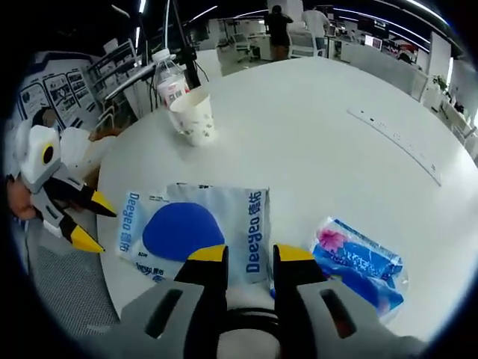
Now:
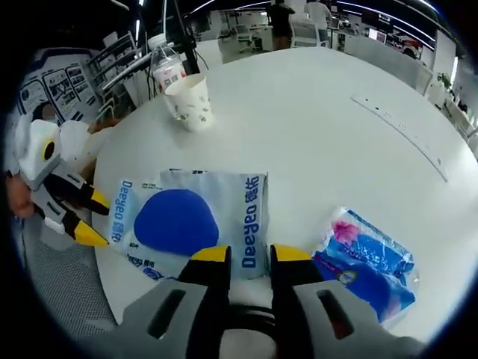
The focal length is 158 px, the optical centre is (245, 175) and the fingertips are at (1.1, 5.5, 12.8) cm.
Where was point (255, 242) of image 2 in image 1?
[259, 250]
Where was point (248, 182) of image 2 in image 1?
[251, 196]
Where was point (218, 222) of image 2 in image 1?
[224, 233]
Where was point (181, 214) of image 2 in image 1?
[188, 226]
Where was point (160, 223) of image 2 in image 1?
[168, 234]
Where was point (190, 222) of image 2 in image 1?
[198, 233]
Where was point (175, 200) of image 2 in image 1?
[182, 212]
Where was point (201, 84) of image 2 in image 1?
[205, 101]
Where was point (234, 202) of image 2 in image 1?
[239, 215]
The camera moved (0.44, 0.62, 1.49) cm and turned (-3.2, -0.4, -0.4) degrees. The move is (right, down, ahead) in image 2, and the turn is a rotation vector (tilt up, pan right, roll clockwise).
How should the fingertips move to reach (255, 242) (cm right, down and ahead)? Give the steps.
In image 1: (259, 250)
Lens distortion: small
With the camera's turn undone = (259, 250) rotated by (3.2, 0.4, 0.4) degrees = (259, 240)
Shift in x = 259 - 255 = 4 px, too small to triangulate
Depth by eye: about 11.6 cm
Right of the camera: about 0.8 cm
Down from the camera: about 5.3 cm
From the fingertips = (right, down, depth) - fingertips = (0.8, 5.3, 11.6) - (1.1, 5.5, 12.8) = (-0.3, -0.2, -1.2) cm
Would closing now pinch that exact spot? yes
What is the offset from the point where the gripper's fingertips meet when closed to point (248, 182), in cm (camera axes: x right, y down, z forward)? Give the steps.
In image 1: (251, 196)
Lens distortion: small
With the camera's turn undone = (251, 196) rotated by (3.2, 0.4, 0.4) degrees = (252, 187)
Shift in y = 187 - 182 = 5 px, too small to triangulate
Depth by eye: about 16.2 cm
Right of the camera = (x - centre x) * depth / focal length = (248 - 245) * 16.2 / 158 = 0.3 cm
Down from the camera = (y - centre y) * depth / focal length = (182 - 175) * 16.2 / 158 = 0.7 cm
From the fingertips = (right, down, depth) - fingertips = (0.3, 0.7, 16.2) - (1.1, 5.5, 12.8) = (-0.8, -4.8, 3.4) cm
Would closing now pinch that exact spot? no
